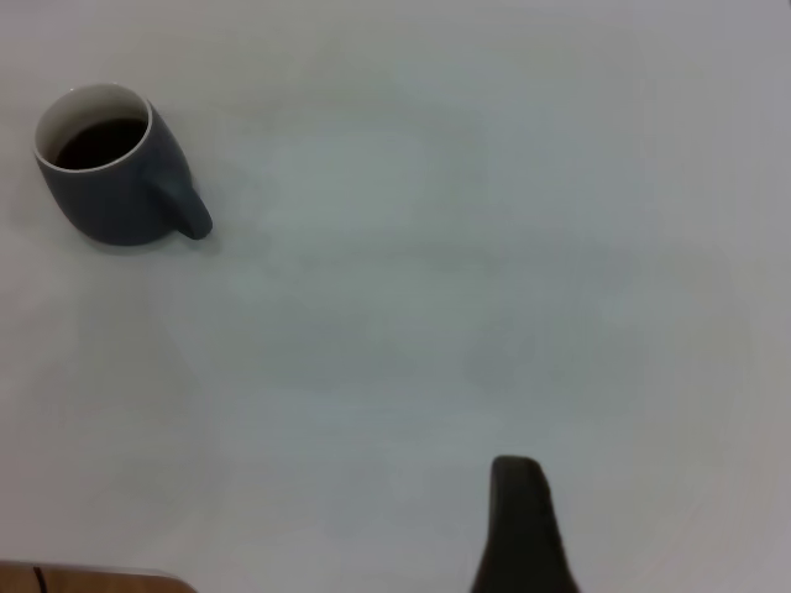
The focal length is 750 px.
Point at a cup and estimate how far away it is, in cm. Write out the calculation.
Location: (116, 187)
Edge pixels: (80, 89), (147, 242)
Apparent span = sqrt((147 - 80)^2 + (242 - 89)^2) = 167 px
True span: about 11.2 cm
Depth = focal length * true span / apparent span = 750 * 11.2 / 167 = 50.3 cm
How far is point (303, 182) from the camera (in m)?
0.58
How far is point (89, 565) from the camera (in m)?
0.45
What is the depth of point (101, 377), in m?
0.50
